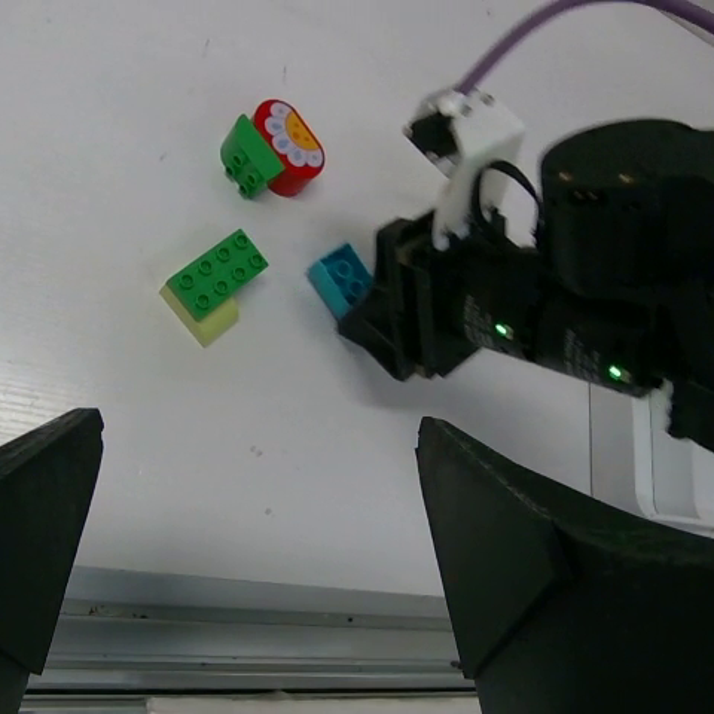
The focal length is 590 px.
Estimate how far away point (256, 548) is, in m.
0.38
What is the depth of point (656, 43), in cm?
69.1
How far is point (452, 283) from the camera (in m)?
0.32
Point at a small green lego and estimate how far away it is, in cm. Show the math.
Pixel: (252, 162)
Edges: (230, 134), (267, 185)
Span in the image = √((267 - 230)² + (185 - 134)²) = 63 px
Actual span ≈ 4.4 cm
Depth = focal length · actual span / span in the image = 590 · 4.4 / 63 = 41.2 cm
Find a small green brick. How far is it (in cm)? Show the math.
Pixel: (231, 264)
Edges: (202, 255), (233, 293)
Span in the image = √((233 - 202)² + (293 - 255)²) = 49 px
Actual span ≈ 3.1 cm
Depth = focal length · actual span / span in the image = 590 · 3.1 / 49 = 37.3 cm
